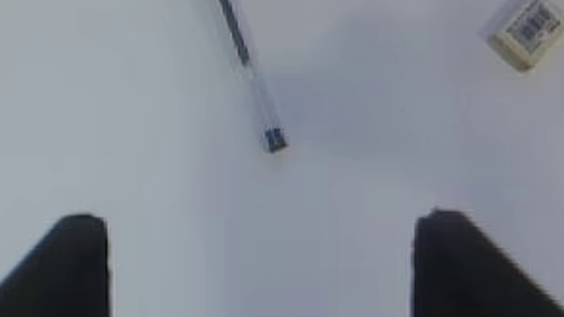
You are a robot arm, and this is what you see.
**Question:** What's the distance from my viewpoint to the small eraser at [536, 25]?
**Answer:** 0.430 meters

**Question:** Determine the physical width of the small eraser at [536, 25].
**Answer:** 0.021 meters

